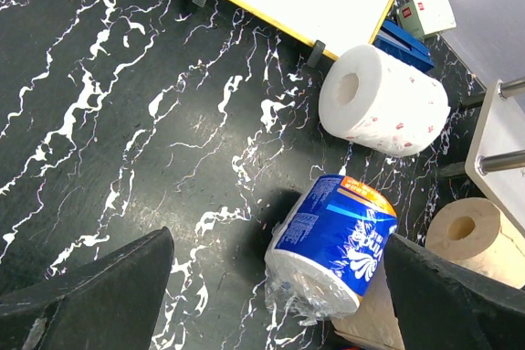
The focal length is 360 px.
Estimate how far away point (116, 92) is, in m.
0.33
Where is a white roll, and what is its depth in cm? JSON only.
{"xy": [381, 104], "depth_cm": 37.8}
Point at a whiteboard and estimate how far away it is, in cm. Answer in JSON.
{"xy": [338, 8], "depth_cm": 42.0}
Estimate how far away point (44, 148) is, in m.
0.29
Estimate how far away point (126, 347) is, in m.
0.11
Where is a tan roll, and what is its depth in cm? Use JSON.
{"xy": [470, 234], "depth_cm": 48.2}
